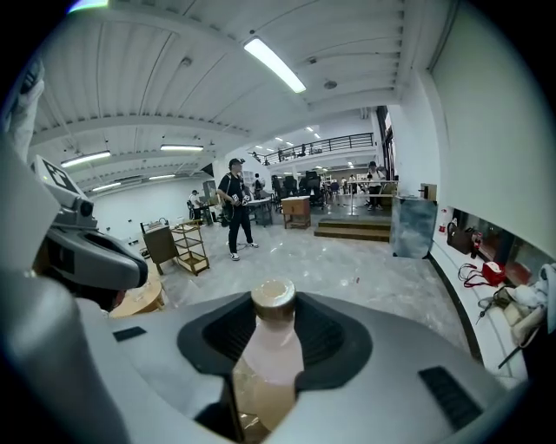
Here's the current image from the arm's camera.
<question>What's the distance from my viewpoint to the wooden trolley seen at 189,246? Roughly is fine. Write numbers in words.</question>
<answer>One hundred sixty centimetres.</answer>
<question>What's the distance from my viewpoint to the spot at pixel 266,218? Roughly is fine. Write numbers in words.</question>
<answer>Four hundred three centimetres.</answer>
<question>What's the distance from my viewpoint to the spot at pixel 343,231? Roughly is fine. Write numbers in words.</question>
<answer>Two hundred forty-one centimetres.</answer>
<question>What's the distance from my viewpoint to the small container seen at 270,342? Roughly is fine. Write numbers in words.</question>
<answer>Forty-eight centimetres.</answer>
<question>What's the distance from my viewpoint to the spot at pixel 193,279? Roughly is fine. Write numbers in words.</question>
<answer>One hundred fifty-eight centimetres.</answer>
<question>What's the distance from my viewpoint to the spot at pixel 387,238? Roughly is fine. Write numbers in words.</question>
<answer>One hundred eighty-seven centimetres.</answer>
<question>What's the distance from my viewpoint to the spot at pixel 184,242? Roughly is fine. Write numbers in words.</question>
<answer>One hundred eighty-three centimetres.</answer>
